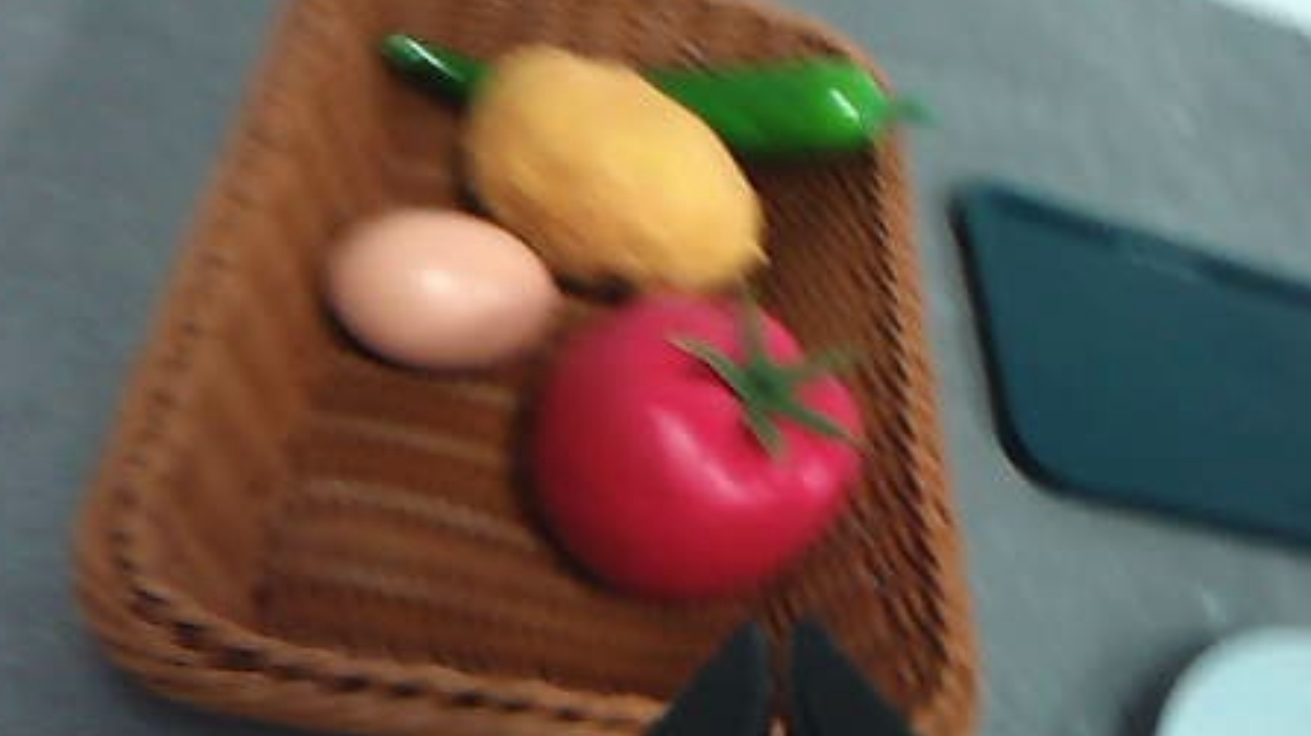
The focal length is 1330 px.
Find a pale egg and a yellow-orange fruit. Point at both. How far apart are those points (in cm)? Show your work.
Pale egg: at (438, 285), depth ≈ 34.5 cm
Yellow-orange fruit: at (614, 171), depth ≈ 37.7 cm
Difference in the image plane ≈ 5.4 cm
Depth difference = 37.7 - 34.5 = 3.2 cm
Total distance = sqrt(difference in the image plane^2 + depth difference^2) = sqrt(5.4^2 + 3.2^2) = 6.3 cm
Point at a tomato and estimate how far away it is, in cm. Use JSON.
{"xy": [690, 455], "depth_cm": 30.5}
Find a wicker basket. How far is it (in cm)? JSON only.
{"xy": [203, 461], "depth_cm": 29.0}
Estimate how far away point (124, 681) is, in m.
0.295
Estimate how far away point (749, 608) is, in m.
0.366
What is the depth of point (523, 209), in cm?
38.2
